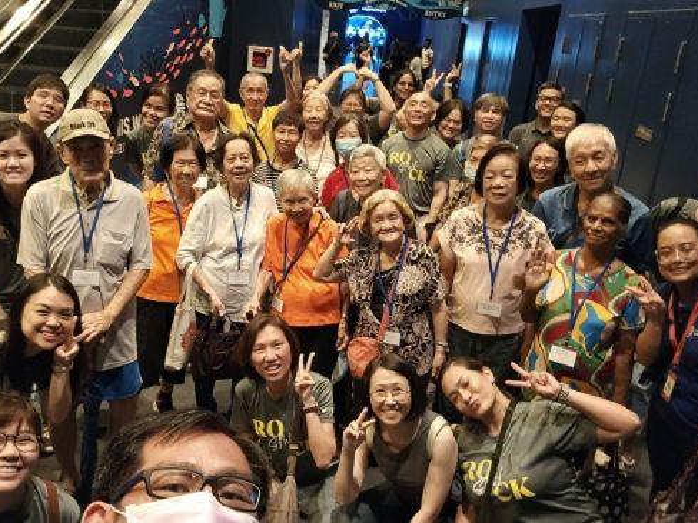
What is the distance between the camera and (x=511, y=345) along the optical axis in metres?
3.56

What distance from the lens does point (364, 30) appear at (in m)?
23.1

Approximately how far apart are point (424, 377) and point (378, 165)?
4.07ft

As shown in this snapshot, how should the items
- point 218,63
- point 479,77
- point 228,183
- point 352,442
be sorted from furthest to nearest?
1. point 479,77
2. point 218,63
3. point 228,183
4. point 352,442

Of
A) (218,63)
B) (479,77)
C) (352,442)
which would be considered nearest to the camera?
(352,442)

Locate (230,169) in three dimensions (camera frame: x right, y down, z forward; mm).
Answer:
(-632, -494, 3617)

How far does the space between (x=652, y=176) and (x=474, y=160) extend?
1.29 m

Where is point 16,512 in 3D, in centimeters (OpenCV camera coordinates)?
(-107, 81, 214)

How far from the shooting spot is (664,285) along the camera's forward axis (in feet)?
10.4

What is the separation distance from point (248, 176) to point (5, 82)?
4097 millimetres

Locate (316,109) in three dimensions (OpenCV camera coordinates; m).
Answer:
(-0.22, -1.03, 4.59)

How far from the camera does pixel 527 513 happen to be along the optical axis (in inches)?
104

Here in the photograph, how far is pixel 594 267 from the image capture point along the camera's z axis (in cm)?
309

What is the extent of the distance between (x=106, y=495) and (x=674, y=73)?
4816 mm

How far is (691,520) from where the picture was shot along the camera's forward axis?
2727 millimetres

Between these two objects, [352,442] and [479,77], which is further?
[479,77]

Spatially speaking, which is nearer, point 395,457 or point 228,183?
point 395,457

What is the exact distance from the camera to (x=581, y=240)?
355cm

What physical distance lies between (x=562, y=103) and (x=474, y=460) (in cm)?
329

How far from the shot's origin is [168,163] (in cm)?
390

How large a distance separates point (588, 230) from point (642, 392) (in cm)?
142

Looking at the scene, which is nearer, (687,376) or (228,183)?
(687,376)

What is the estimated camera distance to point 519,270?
3.44 metres
